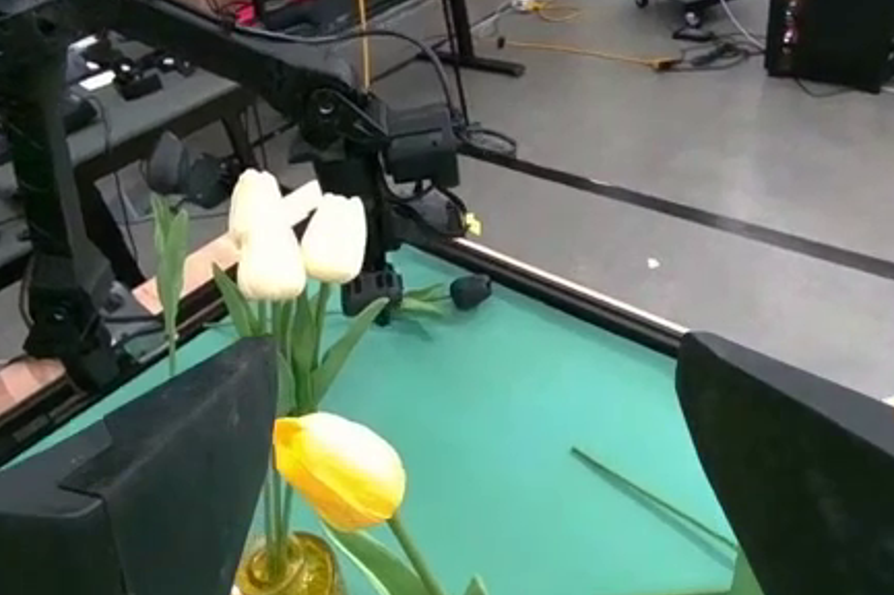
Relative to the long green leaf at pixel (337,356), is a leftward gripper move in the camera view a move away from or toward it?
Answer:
toward
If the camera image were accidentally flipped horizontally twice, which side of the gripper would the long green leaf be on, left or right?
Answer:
left
